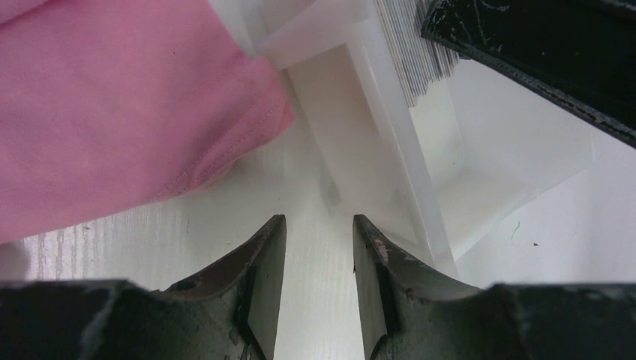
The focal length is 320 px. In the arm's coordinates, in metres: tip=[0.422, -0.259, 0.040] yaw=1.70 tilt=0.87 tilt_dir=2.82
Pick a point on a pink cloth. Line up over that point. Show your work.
Pink cloth: at (139, 103)
Spot straight below the gripper: (294, 209)
Gap right in the picture ~ -0.070 m
Gap up in the picture ~ 0.052 m
Picture right, in the arm's axes = (cos(yaw), sin(yaw)) = (cos(1.70), sin(1.70)) = (-0.129, 0.992)
Picture up, in the arm's axes = (-sin(yaw), cos(yaw)) = (-0.992, -0.129)
Move = gap right * picture right + gap up * picture up = -0.070 * (-0.129, 0.992) + 0.052 * (-0.992, -0.129) = (-0.043, -0.076) m
Goal = tip + move = (0.422, -0.259) + (-0.043, -0.076) = (0.379, -0.335) m
Length of the move = sqrt((-0.043)**2 + (-0.076)**2) = 0.087 m
Lined up before the move (within 0.02 m)? 0.087 >= 0.02, so no
